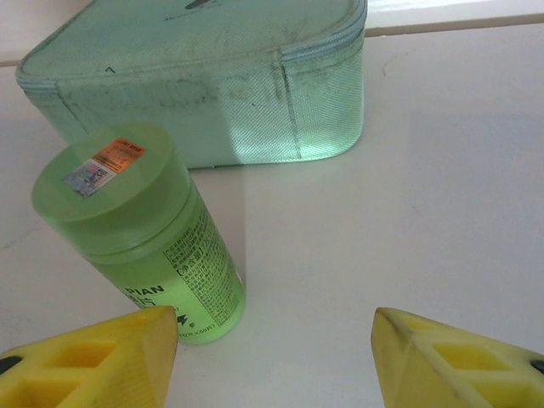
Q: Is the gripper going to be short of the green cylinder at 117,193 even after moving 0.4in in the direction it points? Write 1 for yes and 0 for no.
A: 1
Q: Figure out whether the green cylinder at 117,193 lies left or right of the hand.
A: left
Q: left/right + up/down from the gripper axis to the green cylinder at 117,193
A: left by 1.9in / up by 1.2in
